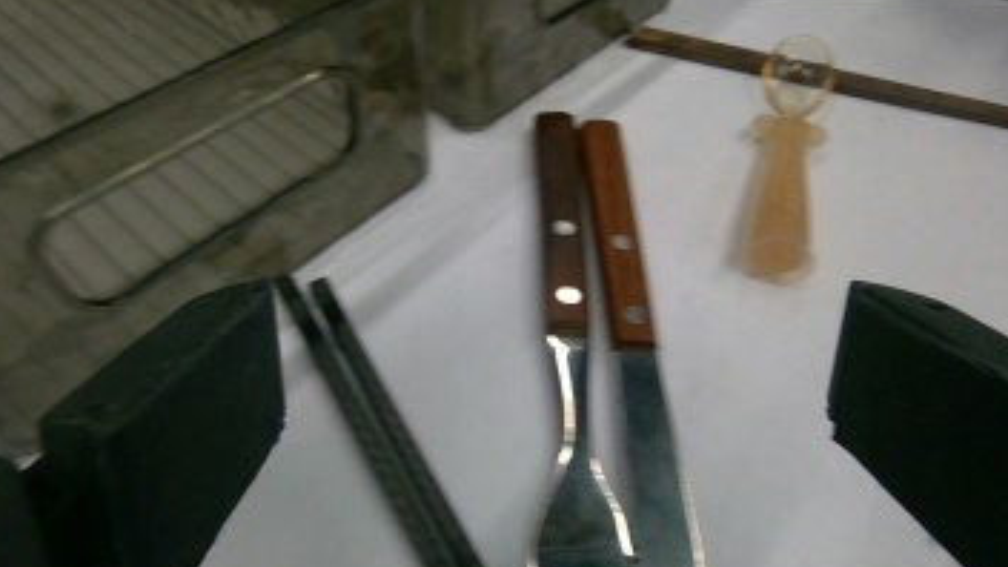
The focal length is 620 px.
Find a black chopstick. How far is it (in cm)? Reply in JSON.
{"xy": [333, 350], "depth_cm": 17.8}
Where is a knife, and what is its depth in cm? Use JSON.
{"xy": [660, 522], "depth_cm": 15.1}
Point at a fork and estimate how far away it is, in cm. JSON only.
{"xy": [582, 559], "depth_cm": 14.5}
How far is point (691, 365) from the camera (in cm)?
18.2
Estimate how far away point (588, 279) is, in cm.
19.1
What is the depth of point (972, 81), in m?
0.282
